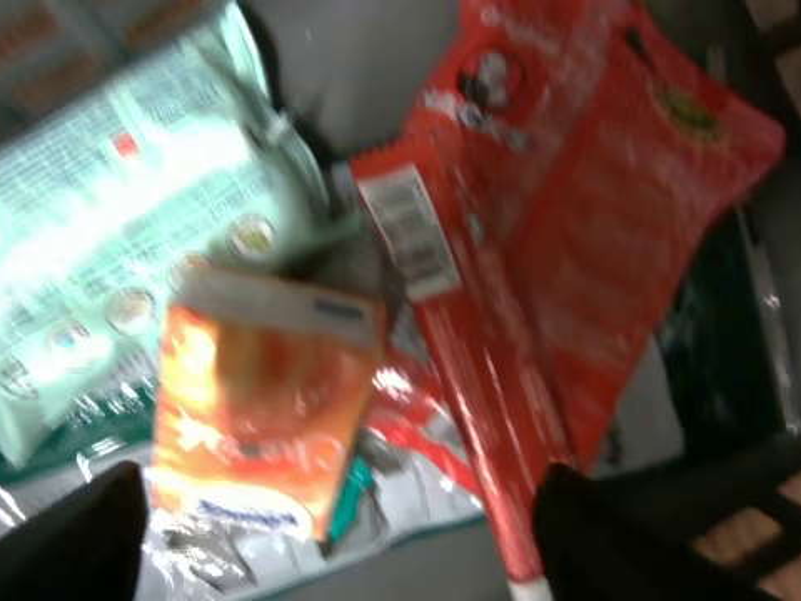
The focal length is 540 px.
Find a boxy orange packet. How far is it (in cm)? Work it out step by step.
Pixel: (274, 341)
Edges: (160, 385), (359, 420)
Size in pixels = sqrt((359 - 160)^2 + (420 - 385)^2) = 202 px
True size: about 4.8 cm
Depth = focal length * true size / size in pixels = 540 * 4.8 / 202 = 12.8 cm
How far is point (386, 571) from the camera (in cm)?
19.1
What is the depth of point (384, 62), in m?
0.178
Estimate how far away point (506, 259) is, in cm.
14.9
